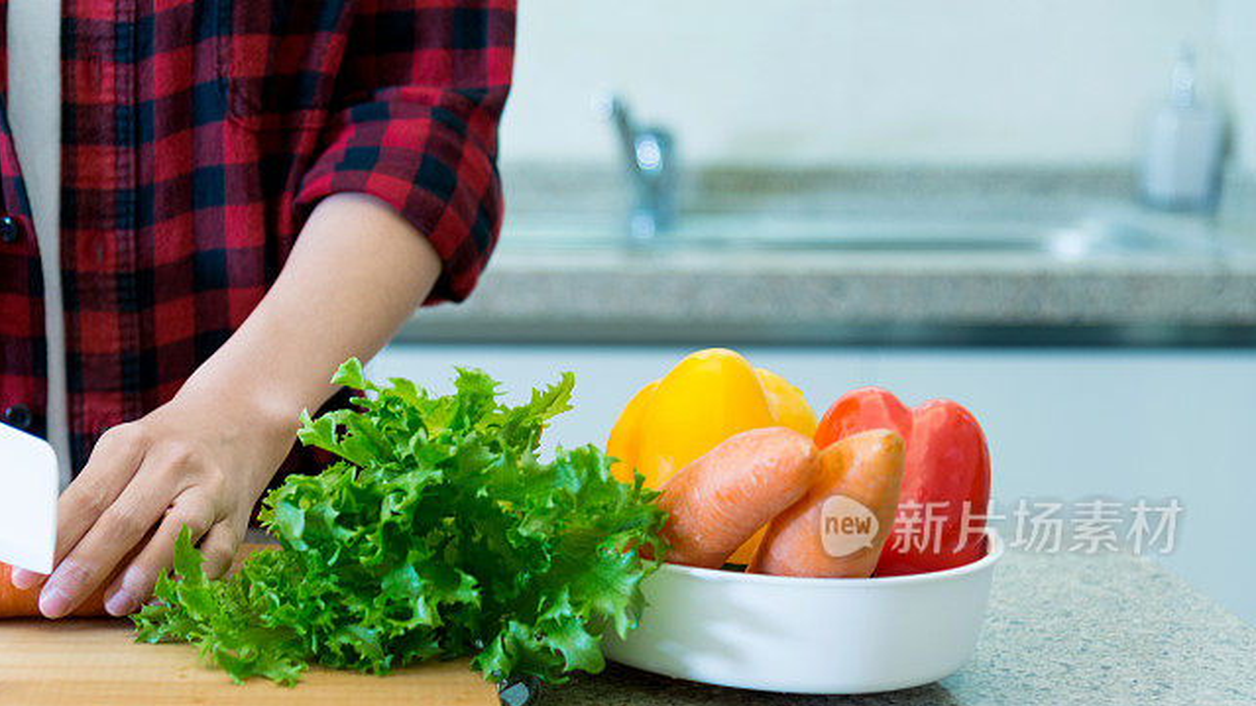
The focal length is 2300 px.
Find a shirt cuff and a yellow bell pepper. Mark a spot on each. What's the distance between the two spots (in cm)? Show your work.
Shirt cuff: at (419, 176), depth ≈ 138.2 cm
Yellow bell pepper: at (702, 417), depth ≈ 113.3 cm
Offset in the image plane ≈ 21.4 cm
Depth offset = 138.2 - 113.3 = 24.9 cm
Straight-line distance = sqrt(offset in the image plane^2 + depth offset^2) = sqrt(21.4^2 + 24.9^2) = 32.8 cm
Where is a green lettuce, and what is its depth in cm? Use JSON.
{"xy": [427, 547], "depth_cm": 109.5}
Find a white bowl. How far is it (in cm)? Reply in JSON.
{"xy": [806, 630], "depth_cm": 108.3}
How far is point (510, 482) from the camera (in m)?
1.083
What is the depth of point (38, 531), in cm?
112.7
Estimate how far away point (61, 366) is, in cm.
148.8
